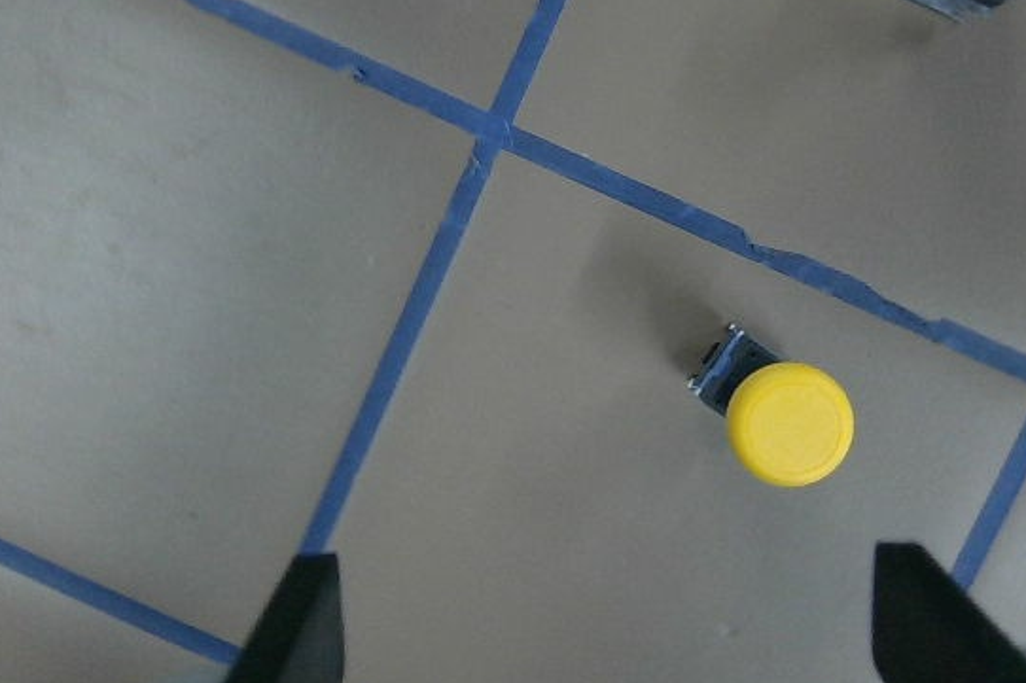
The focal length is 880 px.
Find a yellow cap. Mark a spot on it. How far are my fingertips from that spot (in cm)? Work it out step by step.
Where the fingertips would meet: at (600, 568), depth ≈ 16.0 cm
Yellow cap: at (790, 422), depth ≈ 27.7 cm
Forward = object depth - fingertip depth = 27.7 - 16.0 = 11.7 cm
Right of the fingertips ≈ 6.8 cm
Down from the fingertips ≈ -0.4 cm
Distance = sqrt(forward^2 + right^2 + down^2) = sqrt(11.7^2 + 6.8^2 + (-0.4)^2) = 13.5 cm
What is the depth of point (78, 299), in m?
0.353
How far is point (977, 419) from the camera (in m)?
0.343
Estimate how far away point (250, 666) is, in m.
0.111
